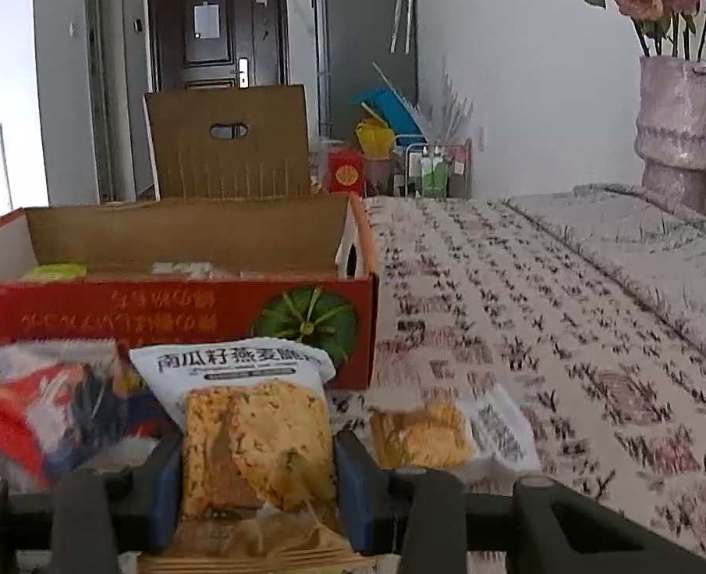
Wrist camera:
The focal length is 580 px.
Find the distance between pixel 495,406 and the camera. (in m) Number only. 0.283
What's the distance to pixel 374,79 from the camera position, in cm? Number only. 306.9
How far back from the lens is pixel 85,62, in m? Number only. 3.134
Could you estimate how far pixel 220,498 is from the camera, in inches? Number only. 4.4
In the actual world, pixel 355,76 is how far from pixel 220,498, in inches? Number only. 125.0
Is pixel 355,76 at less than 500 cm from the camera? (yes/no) Yes.
